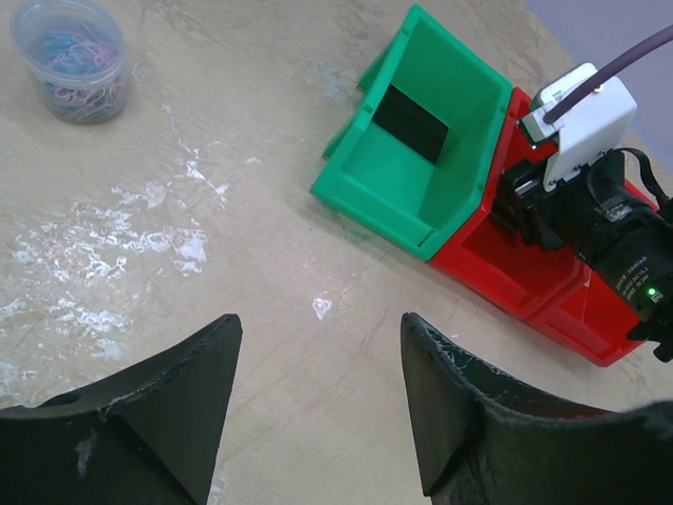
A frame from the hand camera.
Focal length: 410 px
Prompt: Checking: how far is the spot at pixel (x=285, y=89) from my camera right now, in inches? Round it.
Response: The camera is 14 in from the spot at pixel (x=285, y=89).

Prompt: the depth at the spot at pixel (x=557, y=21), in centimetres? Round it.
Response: Estimated at 55 cm.

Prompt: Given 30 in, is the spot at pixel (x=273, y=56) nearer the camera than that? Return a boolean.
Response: true

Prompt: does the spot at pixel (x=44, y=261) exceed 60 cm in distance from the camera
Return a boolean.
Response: false

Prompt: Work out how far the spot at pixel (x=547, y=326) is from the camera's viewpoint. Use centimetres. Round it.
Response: 40 cm.

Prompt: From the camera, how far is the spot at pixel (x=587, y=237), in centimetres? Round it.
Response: 30 cm, roughly.

